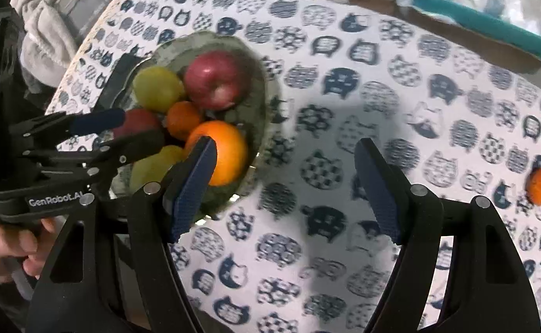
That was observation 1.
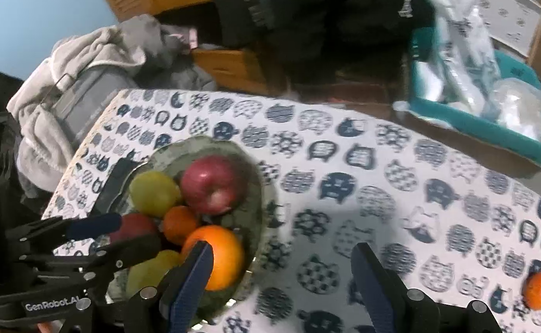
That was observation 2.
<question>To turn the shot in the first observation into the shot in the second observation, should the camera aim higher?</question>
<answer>Yes.</answer>
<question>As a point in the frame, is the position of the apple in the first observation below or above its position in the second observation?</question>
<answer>Above.</answer>
